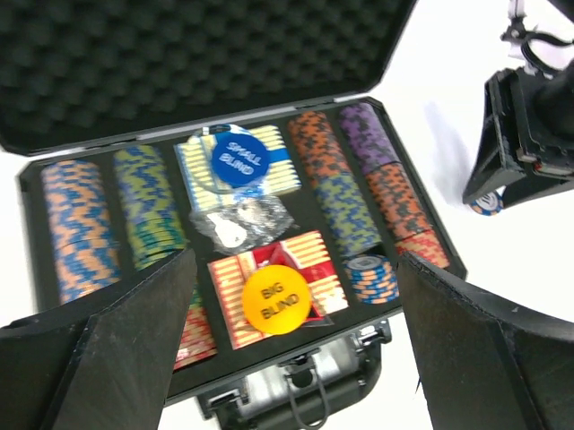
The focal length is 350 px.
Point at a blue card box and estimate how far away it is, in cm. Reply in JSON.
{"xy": [282, 176], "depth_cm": 29.9}
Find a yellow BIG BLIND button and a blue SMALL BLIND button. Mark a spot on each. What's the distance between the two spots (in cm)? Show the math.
Yellow BIG BLIND button: at (276, 300), depth ≈ 24.7 cm
Blue SMALL BLIND button: at (239, 158), depth ≈ 28.4 cm
Difference in the image plane ≈ 11.1 cm
Depth difference = 28.4 - 24.7 = 3.7 cm
Distance = √(difference in the image plane² + depth difference²) = √(11.1² + 3.7²) = 11.7 cm
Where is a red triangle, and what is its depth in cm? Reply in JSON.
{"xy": [268, 258], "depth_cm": 27.1}
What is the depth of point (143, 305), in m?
0.10
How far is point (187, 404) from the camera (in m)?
0.28
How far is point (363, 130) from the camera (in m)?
0.33
